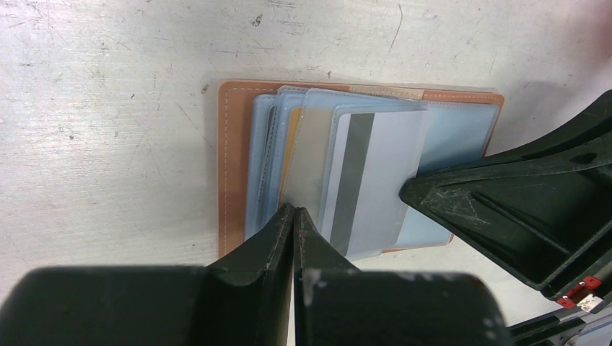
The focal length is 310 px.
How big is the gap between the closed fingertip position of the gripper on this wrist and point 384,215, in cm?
5.7

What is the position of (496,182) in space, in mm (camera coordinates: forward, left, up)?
(153, -95, -3)

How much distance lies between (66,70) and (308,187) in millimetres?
105

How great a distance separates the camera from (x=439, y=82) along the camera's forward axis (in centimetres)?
16.5

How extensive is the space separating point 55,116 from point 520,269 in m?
0.22

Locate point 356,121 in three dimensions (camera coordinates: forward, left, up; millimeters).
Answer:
(142, -24, 25)

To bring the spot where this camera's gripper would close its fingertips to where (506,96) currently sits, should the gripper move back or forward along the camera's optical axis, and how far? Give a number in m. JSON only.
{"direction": "forward", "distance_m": 0.038}

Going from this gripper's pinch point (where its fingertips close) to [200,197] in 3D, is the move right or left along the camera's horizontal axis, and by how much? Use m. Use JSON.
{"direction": "left", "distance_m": 0.044}

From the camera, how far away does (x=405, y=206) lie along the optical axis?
179 millimetres

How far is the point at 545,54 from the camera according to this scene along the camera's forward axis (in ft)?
0.60

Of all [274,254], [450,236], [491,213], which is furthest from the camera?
[450,236]

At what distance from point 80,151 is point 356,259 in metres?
0.15

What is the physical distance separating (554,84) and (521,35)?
0.05m

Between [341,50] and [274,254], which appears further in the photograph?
[341,50]

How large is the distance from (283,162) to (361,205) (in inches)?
2.03

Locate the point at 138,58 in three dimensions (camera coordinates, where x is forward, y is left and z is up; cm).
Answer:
(11.3, 6.0, 4.3)

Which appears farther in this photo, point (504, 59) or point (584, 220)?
point (504, 59)

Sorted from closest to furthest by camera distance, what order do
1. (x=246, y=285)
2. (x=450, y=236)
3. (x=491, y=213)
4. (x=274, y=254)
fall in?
(x=246, y=285) < (x=274, y=254) < (x=491, y=213) < (x=450, y=236)

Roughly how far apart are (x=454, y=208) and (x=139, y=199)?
153mm

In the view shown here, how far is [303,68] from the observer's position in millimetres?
136

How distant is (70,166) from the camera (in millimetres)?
121

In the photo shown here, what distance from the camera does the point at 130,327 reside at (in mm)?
29

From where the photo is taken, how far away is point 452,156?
0.18 m

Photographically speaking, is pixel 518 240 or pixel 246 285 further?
pixel 518 240

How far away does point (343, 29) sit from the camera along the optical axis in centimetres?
13.4

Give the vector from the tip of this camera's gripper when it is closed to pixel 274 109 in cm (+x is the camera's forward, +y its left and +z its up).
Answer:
(-1.8, 0.7, 4.5)

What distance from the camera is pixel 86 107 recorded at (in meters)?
0.11
